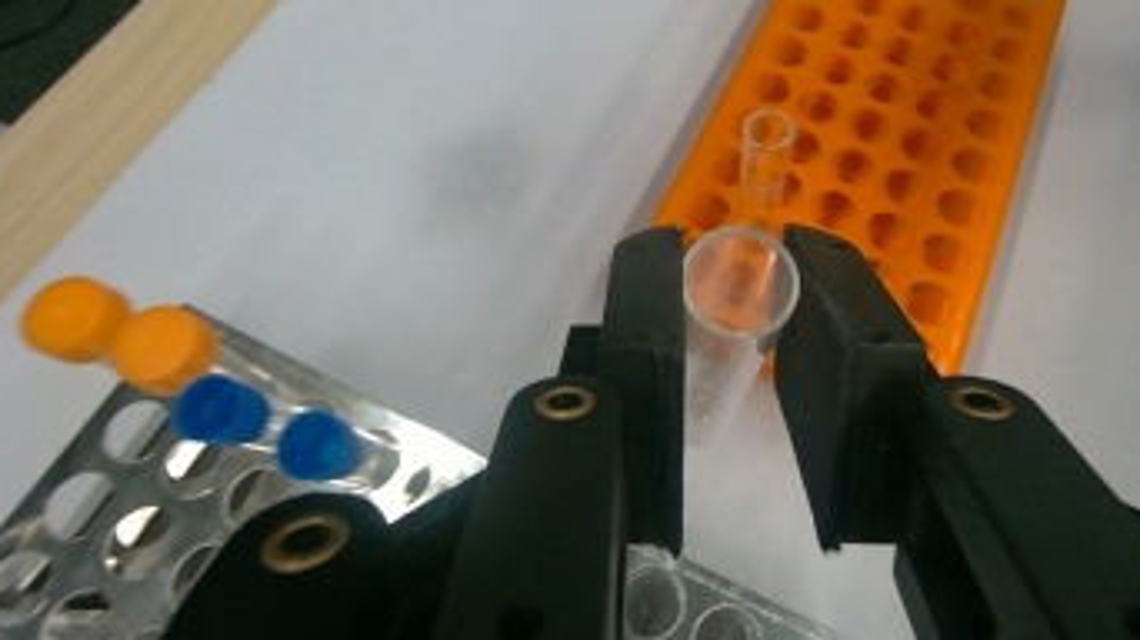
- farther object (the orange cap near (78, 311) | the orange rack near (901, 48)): the orange rack
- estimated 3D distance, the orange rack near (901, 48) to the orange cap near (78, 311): 313 mm
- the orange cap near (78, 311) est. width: 21 mm
